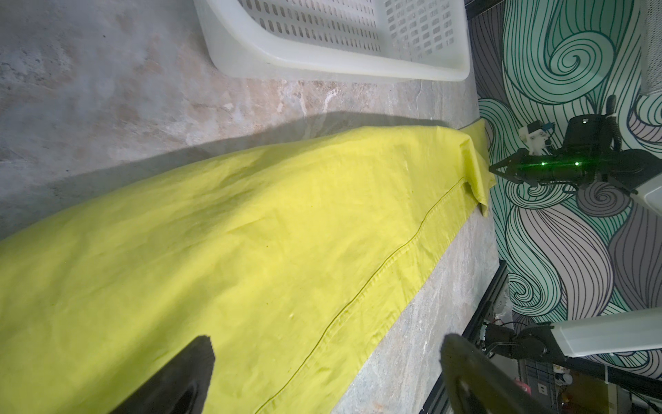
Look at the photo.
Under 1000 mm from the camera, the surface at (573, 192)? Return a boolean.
True

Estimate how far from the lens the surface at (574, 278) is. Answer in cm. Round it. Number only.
67

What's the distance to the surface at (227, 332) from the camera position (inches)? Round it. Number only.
7

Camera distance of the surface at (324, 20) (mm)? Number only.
281

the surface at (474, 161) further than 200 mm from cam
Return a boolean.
True

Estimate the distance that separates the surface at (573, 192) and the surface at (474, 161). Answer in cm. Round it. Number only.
35

